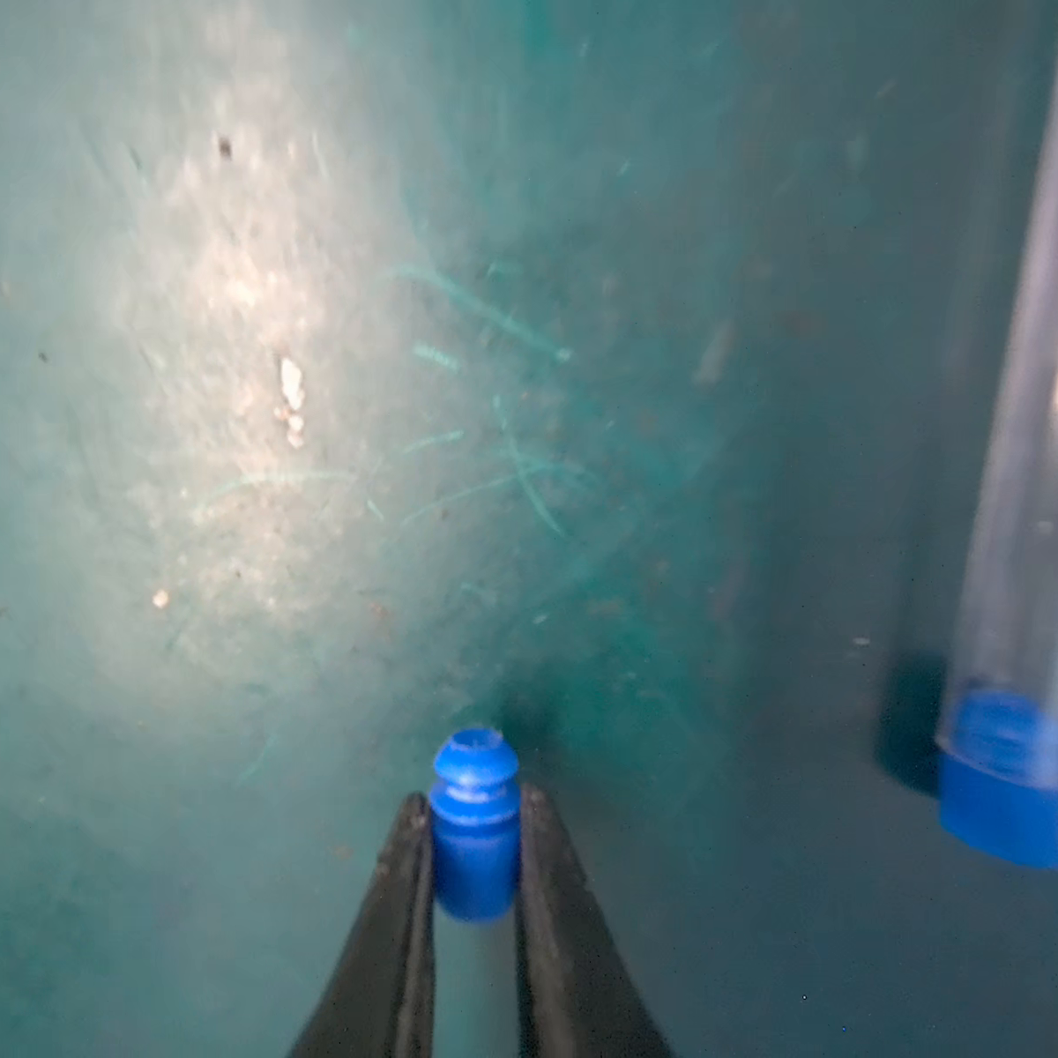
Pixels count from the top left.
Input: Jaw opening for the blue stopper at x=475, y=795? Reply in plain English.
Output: Around 1.2 cm across.
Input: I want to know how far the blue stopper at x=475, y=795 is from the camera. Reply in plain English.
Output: 8.6 cm.
